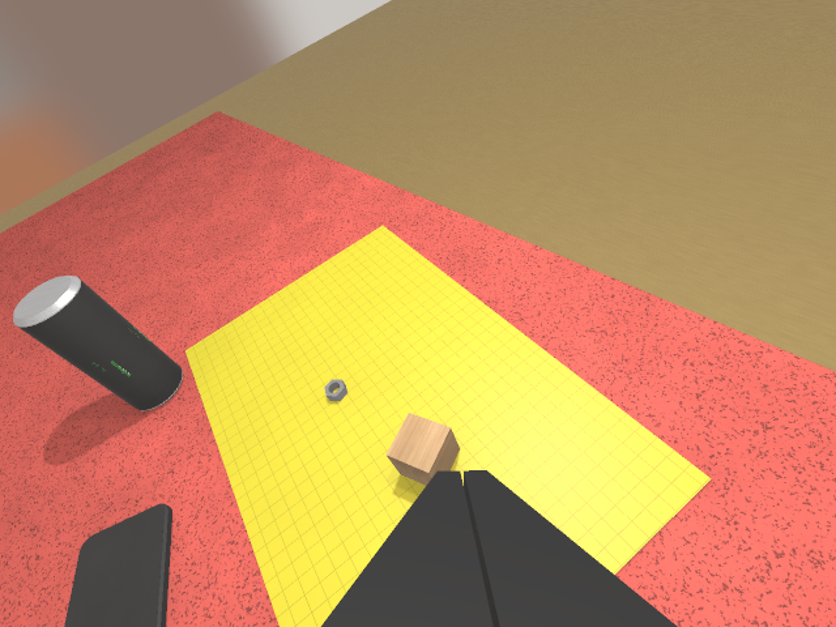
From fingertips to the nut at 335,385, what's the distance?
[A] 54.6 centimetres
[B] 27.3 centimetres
[B] 27.3 centimetres
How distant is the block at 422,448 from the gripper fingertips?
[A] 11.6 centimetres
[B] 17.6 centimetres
[B] 17.6 centimetres
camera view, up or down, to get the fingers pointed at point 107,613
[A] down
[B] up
[A] down
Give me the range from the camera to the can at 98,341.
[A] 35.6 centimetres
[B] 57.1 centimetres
[A] 35.6 centimetres
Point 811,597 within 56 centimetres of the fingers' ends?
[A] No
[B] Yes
[B] Yes
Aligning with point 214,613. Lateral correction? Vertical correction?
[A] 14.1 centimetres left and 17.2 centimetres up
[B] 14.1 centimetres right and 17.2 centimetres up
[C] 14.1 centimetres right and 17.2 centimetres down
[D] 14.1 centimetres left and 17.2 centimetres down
[D] 14.1 centimetres left and 17.2 centimetres down
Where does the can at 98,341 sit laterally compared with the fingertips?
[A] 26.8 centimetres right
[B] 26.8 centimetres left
[B] 26.8 centimetres left
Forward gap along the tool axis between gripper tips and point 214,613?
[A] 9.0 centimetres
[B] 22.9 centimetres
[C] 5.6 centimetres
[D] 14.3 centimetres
[D] 14.3 centimetres
